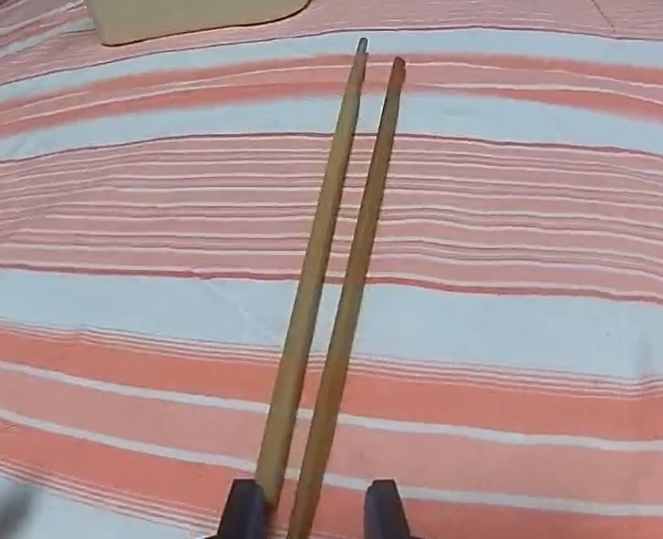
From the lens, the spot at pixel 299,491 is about 125 millimeters away.
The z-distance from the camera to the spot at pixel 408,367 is 145 millimeters.
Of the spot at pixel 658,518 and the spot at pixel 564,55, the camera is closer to the spot at pixel 658,518.
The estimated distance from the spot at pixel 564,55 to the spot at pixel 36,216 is 261 millimeters.
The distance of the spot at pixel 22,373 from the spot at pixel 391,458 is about 122 millimeters.
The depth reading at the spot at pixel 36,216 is 222 millimeters.
